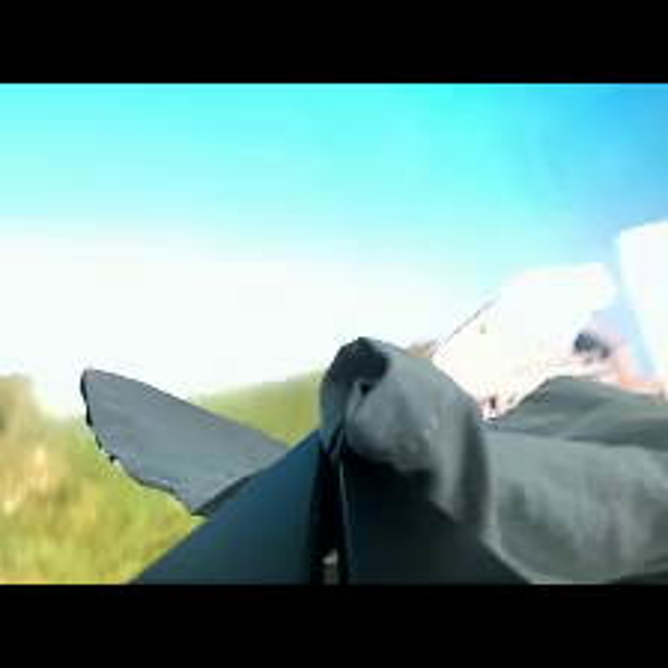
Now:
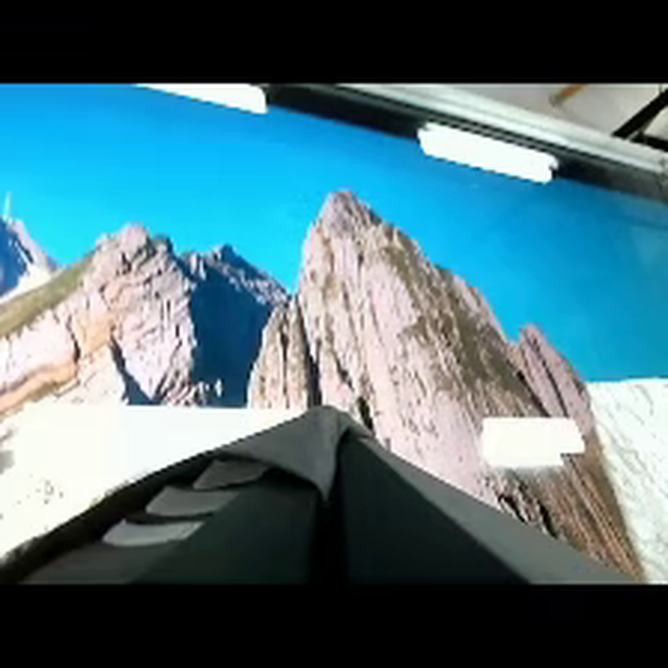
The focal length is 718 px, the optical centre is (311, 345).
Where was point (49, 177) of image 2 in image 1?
out of view
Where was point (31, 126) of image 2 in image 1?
out of view
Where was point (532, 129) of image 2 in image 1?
out of view
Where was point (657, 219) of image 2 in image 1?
out of view
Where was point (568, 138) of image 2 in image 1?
out of view
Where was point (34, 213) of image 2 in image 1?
out of view
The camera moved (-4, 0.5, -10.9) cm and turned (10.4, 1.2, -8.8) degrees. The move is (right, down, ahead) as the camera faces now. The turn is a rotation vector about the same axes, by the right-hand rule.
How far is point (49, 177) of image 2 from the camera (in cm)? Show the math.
Same point in image 1: out of view, so can't triangulate
Depth by eye ≈ 64.4 cm
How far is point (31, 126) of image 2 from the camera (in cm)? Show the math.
Same point in image 1: out of view, so can't triangulate
Depth by eye ≈ 65.9 cm
